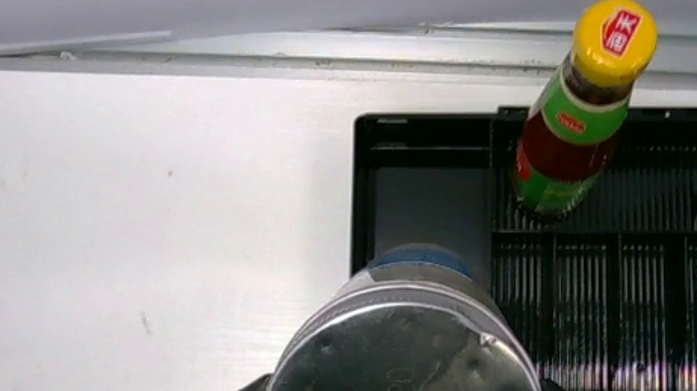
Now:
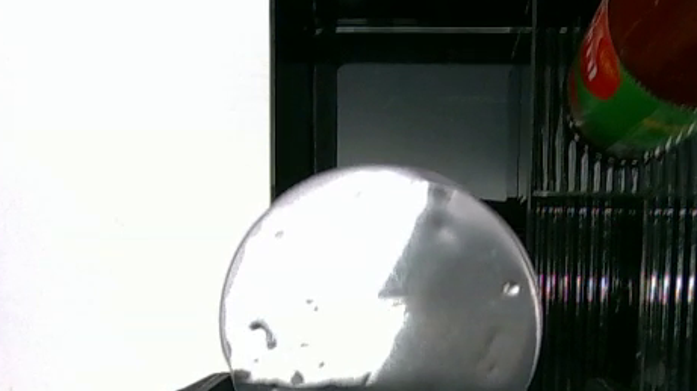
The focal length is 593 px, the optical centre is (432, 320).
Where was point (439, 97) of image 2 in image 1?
[440, 185]
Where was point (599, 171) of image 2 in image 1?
[532, 224]
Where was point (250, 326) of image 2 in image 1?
moved
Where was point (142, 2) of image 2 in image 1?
[269, 132]
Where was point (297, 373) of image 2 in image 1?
moved
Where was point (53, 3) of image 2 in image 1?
[217, 133]
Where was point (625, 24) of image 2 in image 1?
[529, 145]
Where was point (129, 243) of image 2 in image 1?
[252, 269]
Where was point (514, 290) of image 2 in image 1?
moved
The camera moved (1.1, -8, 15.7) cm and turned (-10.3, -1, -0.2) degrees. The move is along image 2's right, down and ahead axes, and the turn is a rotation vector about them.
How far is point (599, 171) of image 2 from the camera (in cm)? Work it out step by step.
Match in image 1: (532, 224)
Lens distortion: small
With the camera's turn undone = (532, 224) rotated by (10.3, 1, 0.2) degrees = (548, 110)
Parallax in y = 110 − 171 = -61 px
Pixels from centre = 110 − 320 = -210 px
Depth = (focal length × move down − pixels from centre × move ahead) / parallax = (593 × (-8) − (-210) × 15.7) / (-61) = (-4744 − (-3297)) / (-61) = -1447 / (-61) = 23.7 cm
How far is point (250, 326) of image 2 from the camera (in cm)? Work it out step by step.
Match in image 1: it moved, so can't triangulate
Estimated depth ≈ 10.0 cm
